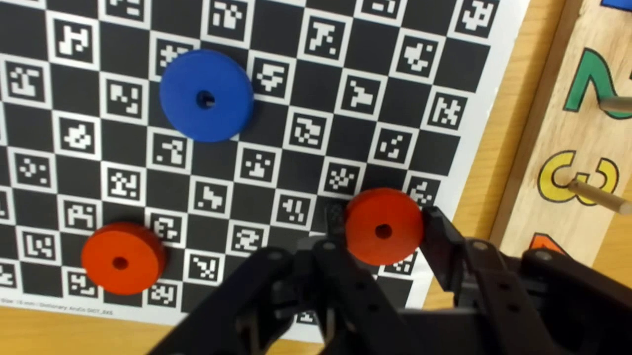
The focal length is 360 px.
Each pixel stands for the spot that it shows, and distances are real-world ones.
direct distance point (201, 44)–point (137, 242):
9 centimetres
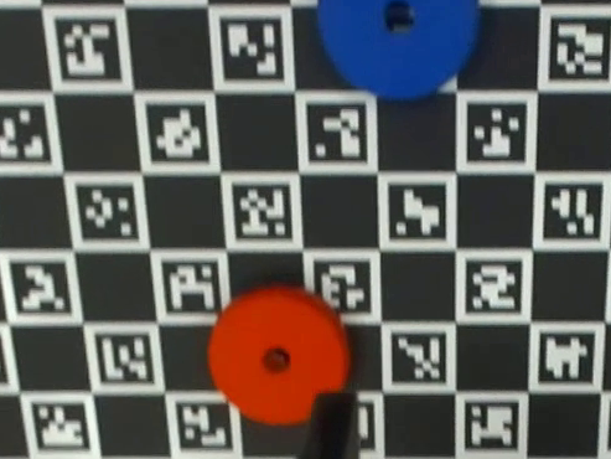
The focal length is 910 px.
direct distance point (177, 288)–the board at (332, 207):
5 centimetres
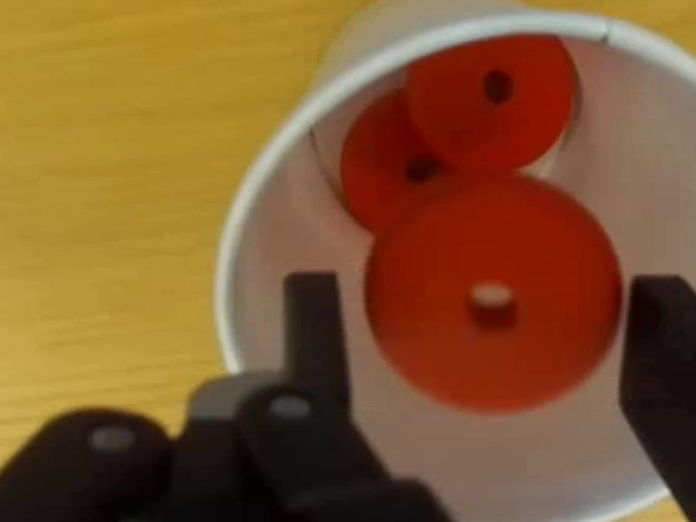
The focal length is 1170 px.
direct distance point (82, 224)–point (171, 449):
18 centimetres
